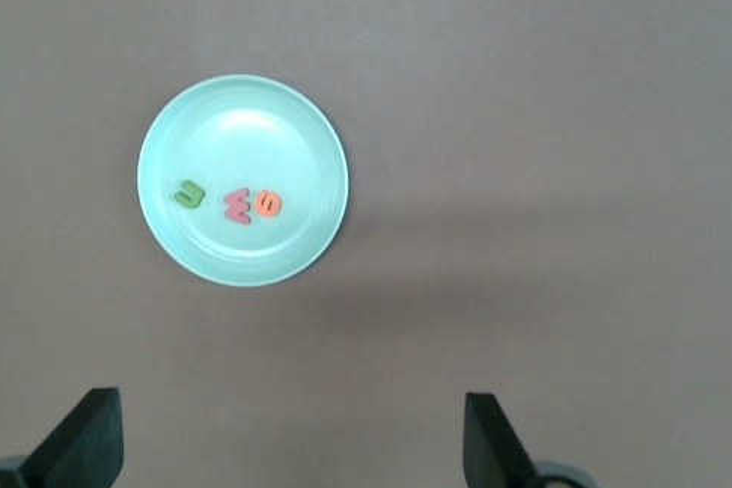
Quick one: is the blue plate under 5 inches wide?
Answer: no
